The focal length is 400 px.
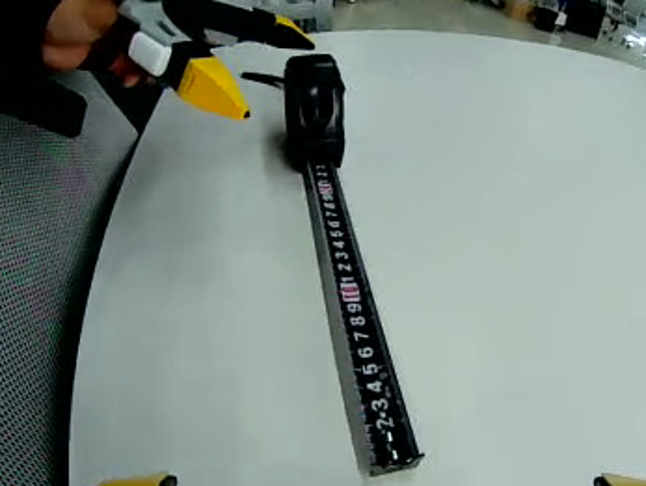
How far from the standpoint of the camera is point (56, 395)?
0.683 feet

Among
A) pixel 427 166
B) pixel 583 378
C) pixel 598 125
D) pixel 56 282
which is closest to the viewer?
pixel 583 378

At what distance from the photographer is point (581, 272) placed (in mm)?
241

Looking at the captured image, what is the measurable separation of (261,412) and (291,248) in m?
0.114

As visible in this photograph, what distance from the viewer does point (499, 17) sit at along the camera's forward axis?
12.394 ft

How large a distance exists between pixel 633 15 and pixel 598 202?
5781mm

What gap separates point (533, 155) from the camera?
1.135ft

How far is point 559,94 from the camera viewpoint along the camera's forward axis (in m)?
0.468

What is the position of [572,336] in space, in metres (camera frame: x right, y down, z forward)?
(0.155, 0.055, 0.207)

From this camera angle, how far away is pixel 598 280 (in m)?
0.236

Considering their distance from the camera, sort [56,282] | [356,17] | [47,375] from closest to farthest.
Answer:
[47,375]
[56,282]
[356,17]

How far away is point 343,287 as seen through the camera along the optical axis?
0.227 metres

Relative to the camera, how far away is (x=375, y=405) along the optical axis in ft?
0.570

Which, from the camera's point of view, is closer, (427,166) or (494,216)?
(494,216)

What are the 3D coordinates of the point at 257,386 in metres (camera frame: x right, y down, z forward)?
(-0.036, 0.075, 0.199)

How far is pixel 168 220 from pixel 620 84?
2.567 feet

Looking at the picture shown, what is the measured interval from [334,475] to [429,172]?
0.247m

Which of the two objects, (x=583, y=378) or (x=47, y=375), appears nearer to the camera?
(x=583, y=378)

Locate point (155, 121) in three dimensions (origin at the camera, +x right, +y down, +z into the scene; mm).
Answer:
(-199, -146, 424)

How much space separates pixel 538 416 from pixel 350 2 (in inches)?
184.45

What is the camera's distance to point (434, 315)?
22.4cm

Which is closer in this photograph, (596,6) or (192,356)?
(192,356)

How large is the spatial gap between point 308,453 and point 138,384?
10.7 centimetres
